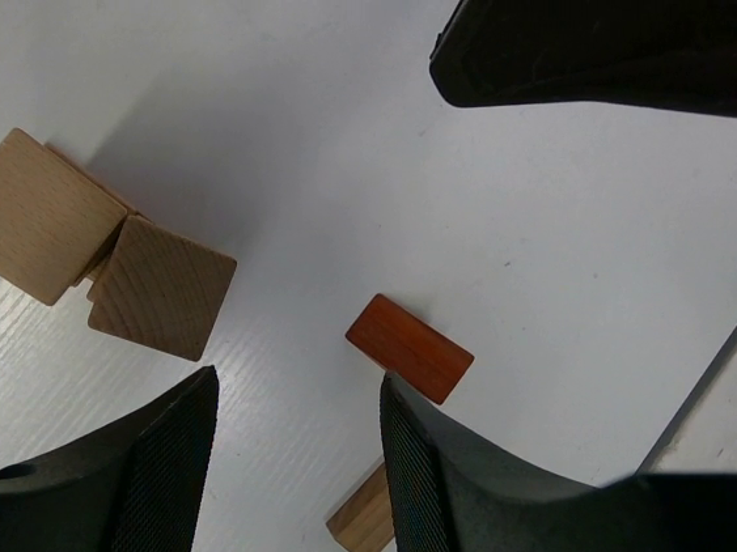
Input: If the brown wood block at (392, 336) were slid straight toward the brown top block at (28, 216), would it move right or left across the image?
Output: left
Input: If a divider is placed between the brown wood block at (392, 336) and the brown top block at (28, 216), on which side of it in the image does the brown top block at (28, 216) end up, right or left?
Output: left
